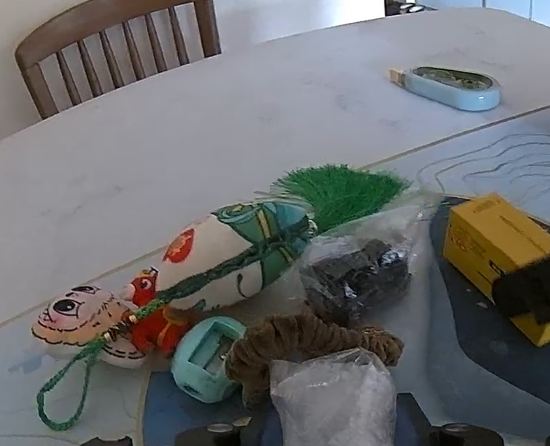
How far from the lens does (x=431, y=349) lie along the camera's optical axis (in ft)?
0.669

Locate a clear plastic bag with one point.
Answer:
(334, 415)

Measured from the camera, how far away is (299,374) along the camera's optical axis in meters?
0.138

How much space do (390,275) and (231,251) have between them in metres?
0.069

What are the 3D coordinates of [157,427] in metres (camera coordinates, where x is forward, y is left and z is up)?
(0.198, 0.053, -0.087)

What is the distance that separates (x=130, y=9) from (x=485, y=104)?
2.907 ft

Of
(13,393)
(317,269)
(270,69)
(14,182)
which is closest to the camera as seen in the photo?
(317,269)

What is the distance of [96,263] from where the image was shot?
11.53 inches

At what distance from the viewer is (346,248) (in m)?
0.207

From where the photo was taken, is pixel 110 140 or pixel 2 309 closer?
pixel 2 309

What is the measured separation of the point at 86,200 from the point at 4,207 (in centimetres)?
9.2

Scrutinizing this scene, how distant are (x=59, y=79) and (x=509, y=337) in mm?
1077

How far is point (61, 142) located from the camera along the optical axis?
446 millimetres

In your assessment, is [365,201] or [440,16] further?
[440,16]

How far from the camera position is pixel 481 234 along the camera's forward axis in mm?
206

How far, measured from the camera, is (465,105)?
362 millimetres

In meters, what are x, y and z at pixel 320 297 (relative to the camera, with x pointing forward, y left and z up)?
(0.204, -0.019, -0.031)

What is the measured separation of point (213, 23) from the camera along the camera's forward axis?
1.073 meters
